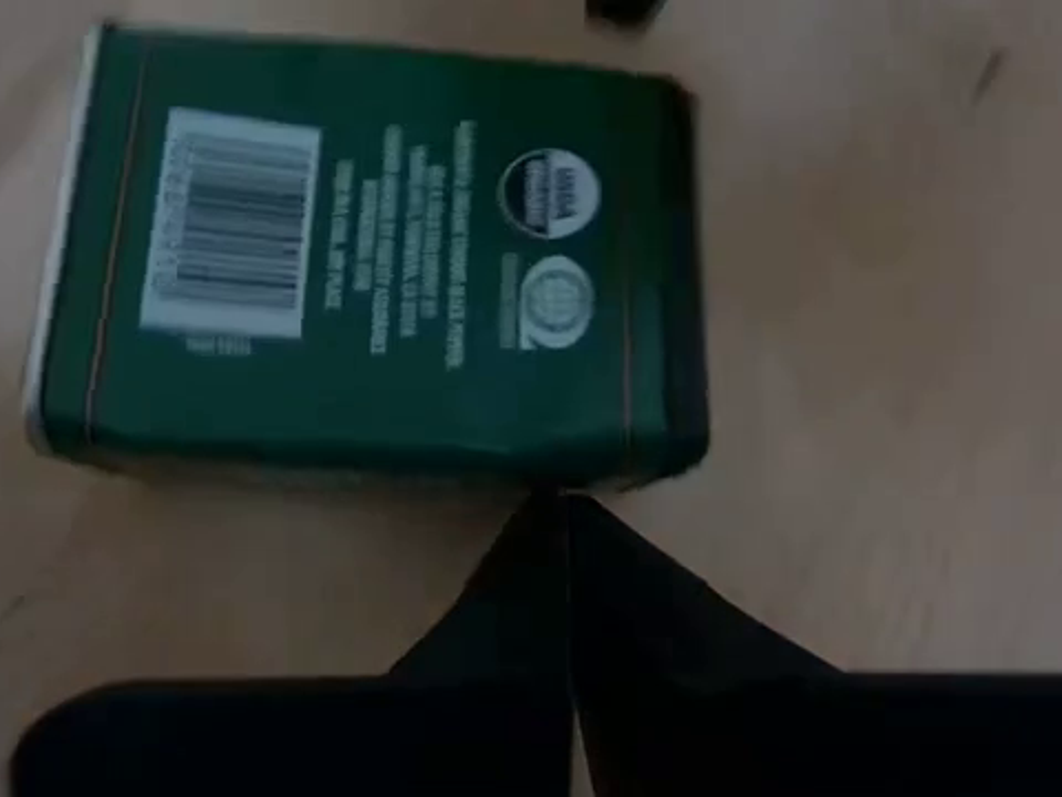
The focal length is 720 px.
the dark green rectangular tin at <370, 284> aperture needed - 8.1 centimeters
